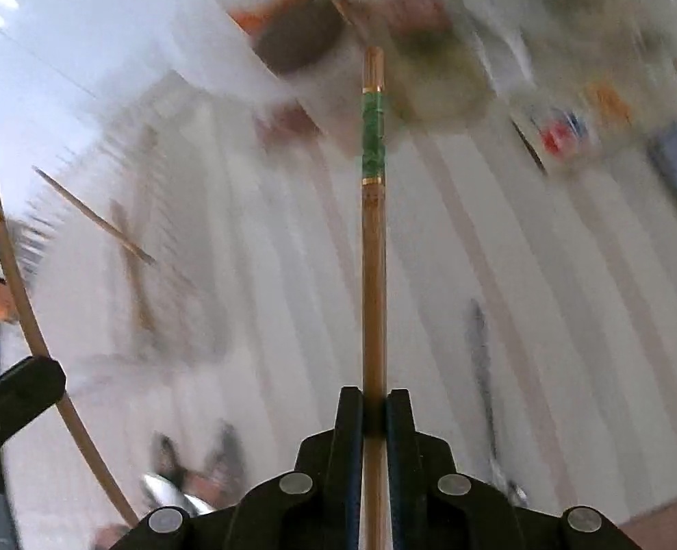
Find the real distance, not the image one, between the point at (x=526, y=377) and the point at (x=343, y=374).
(A) 12 centimeters
(B) 22 centimeters
-> (A)
Tell me how much more distant the point at (x=277, y=20) is than the point at (x=526, y=377).
(A) 4 centimeters
(B) 9 centimeters
(C) 6 centimeters
(D) 3 centimeters
-> (A)
What is the depth value of the point at (x=428, y=202)?
(A) 17 centimeters
(B) 50 centimeters
(C) 10 centimeters
(D) 29 centimeters
-> (D)
